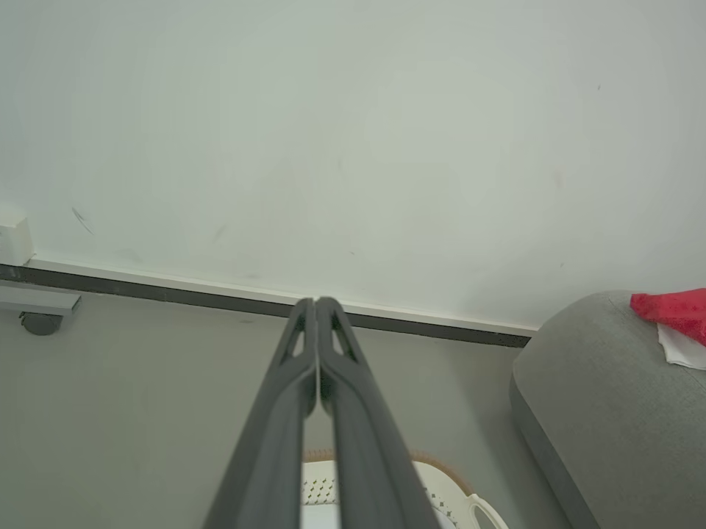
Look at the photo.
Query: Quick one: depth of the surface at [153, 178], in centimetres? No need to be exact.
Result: 62
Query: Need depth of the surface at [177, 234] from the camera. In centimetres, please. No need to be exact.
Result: 68
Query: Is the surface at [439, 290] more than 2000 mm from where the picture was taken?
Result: No.
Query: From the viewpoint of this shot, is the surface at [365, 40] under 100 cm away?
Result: Yes.
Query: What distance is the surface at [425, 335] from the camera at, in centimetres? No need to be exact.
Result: 92
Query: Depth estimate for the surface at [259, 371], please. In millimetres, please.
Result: 678
